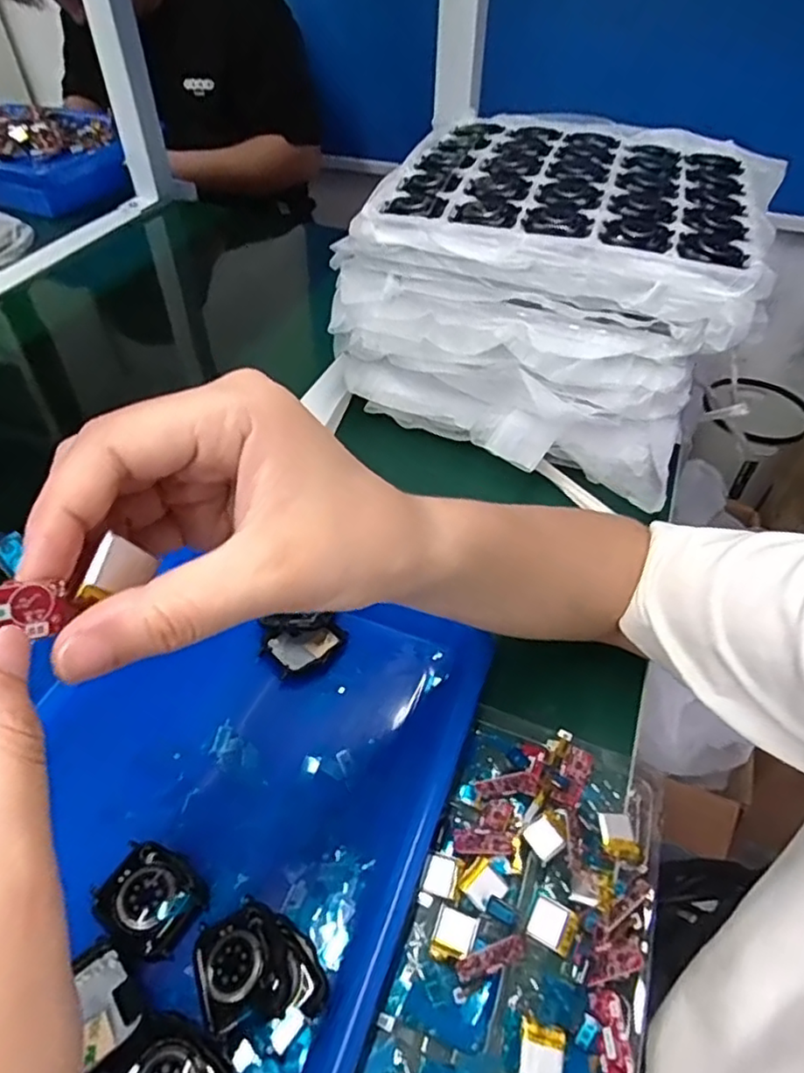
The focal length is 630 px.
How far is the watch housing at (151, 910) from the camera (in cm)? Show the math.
Edges: (186, 857), (113, 946)
Physical size ≈ 5.2 cm
Size in the image = √((186 − 113)² + (946 − 857)²) = 115 px
Distance = focal length × physical size ÷ size in the image = 630 × 5.2 ÷ 115 = 28.5 cm
